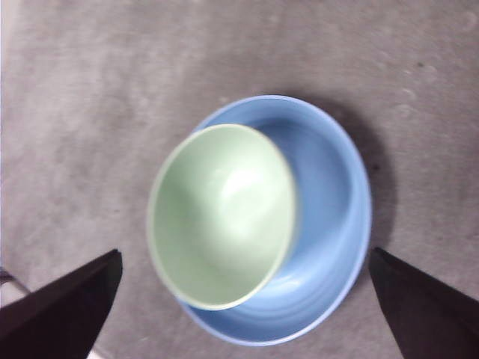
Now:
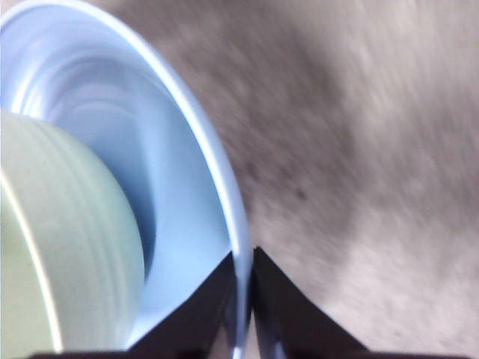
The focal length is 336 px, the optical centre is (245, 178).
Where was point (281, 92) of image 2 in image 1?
[361, 111]
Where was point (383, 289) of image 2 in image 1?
[428, 211]
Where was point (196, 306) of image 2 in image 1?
on the gripper
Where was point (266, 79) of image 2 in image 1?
[352, 106]
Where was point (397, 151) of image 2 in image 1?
[429, 133]
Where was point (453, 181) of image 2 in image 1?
[460, 144]
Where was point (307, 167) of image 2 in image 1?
[378, 149]
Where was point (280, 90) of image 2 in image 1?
[360, 110]
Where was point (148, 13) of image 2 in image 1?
[277, 78]
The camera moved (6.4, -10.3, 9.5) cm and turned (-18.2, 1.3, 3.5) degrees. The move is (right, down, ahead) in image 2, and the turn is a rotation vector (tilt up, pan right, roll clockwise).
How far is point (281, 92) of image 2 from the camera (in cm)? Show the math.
In image 1: (361, 111)
Lens distortion: small
Corrected for the turn = (361, 111) rotated by (18.2, -1.3, -3.5) degrees = (359, -19)
Parallax in y = -19 - 92 = -111 px
Pixels from centre = -19 - 178 = -197 px
Depth = (focal length * move down - pixels from centre * move ahead) / parallax = (336 * (-10.3) - (-197) * 9.5) / (-111) = (-3460.8 - (-1871.5)) / (-111) = -1589.3 / (-111) = 14.3 cm
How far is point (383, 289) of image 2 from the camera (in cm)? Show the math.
In image 1: (428, 211)
Lens distortion: small
Corrected for the turn = (428, 211) rotated by (18.2, -1.3, -3.5) degrees = (421, 92)
Parallax in y = 92 - 289 = -197 px
Pixels from centre = 92 - 178 = -86 px
Depth = (focal length * move down - pixels from centre * move ahead) / parallax = (336 * (-10.3) - (-86) * 9.5) / (-197) = (-3460.8 - (-817)) / (-197) = -2643.8 / (-197) = 13.4 cm
